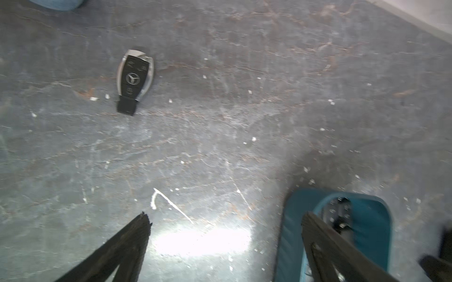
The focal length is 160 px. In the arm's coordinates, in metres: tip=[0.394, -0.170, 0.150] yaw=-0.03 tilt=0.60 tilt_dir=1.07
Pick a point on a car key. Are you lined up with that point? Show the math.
Car key: pixel (135, 80)
Going straight down, the gripper lands at: (197, 179)
Gap right in the image ≈ -0.078 m
Gap up in the image ≈ 0.118 m
Image right, in the arm's axes = (cos(yaw), sin(yaw)) = (cos(-0.03), sin(-0.03)) = (1.000, -0.030)
Image up, in the arm's axes = (-sin(yaw), cos(yaw)) = (0.030, 1.000)
Move = gap right × image right + gap up × image up = -0.078 × (1.000, -0.030) + 0.118 × (0.030, 1.000) = (-0.074, 0.120) m
New position = tip + move = (0.394, -0.170) + (-0.074, 0.120) = (0.320, -0.050) m
Length of the move = √((-0.074)² + 0.120²) = 0.141 m
Lined up (within 0.02 m)? 0.141 ≥ 0.02, so no
